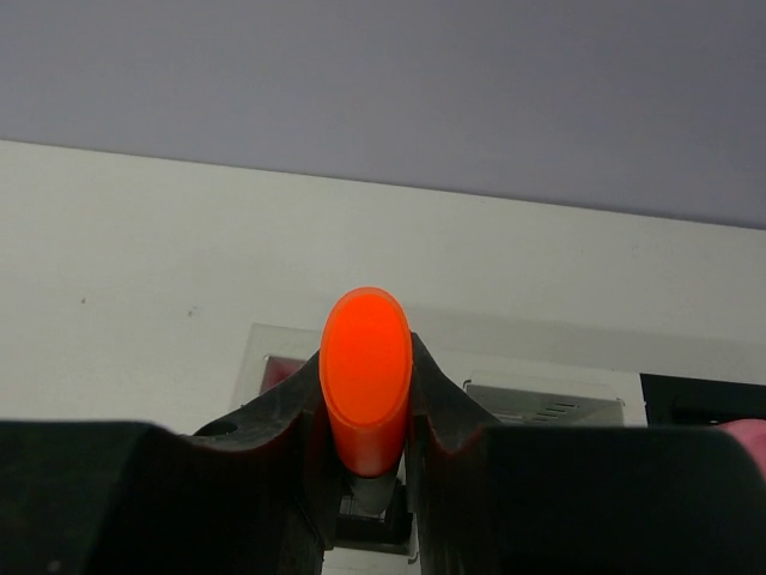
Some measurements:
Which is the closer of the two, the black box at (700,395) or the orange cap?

Going with the orange cap.

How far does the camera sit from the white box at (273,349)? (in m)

Its depth is about 0.215m.

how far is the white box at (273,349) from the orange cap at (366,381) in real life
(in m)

Looks like 0.132m.

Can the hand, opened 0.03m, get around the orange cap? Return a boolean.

True

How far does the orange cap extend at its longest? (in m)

Somewhere around 0.044m.

